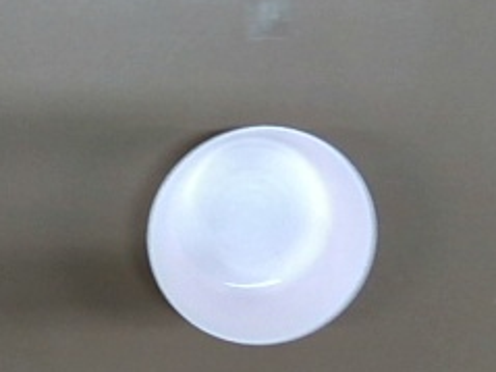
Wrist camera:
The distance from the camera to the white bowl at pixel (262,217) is 47 centimetres.
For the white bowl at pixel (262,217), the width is 13 centimetres.
